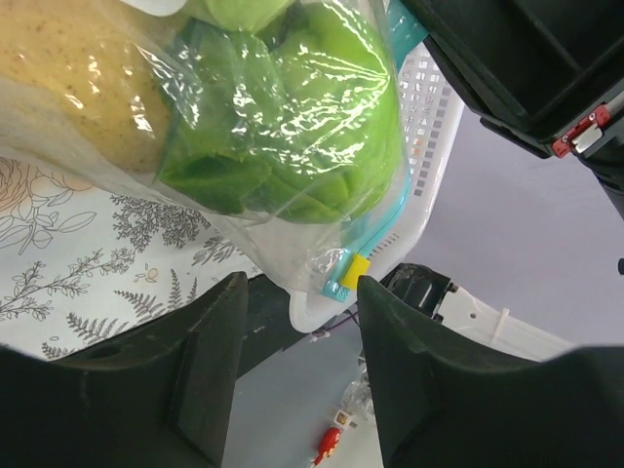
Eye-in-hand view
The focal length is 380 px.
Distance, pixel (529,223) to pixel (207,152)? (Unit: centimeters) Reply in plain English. 69.9 centimetres
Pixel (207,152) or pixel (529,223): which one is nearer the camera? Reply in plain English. Pixel (207,152) is nearer.
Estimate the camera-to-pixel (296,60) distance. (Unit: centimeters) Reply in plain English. Depth: 8.8 centimetres.
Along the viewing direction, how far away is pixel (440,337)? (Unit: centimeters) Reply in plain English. It's 8.5 centimetres away.
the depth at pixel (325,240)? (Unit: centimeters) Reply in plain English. Estimated at 12.8 centimetres.
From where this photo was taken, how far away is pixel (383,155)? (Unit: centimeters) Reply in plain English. 10.9 centimetres, roughly.
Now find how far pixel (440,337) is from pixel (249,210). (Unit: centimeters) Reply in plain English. Roughly 5.6 centimetres.
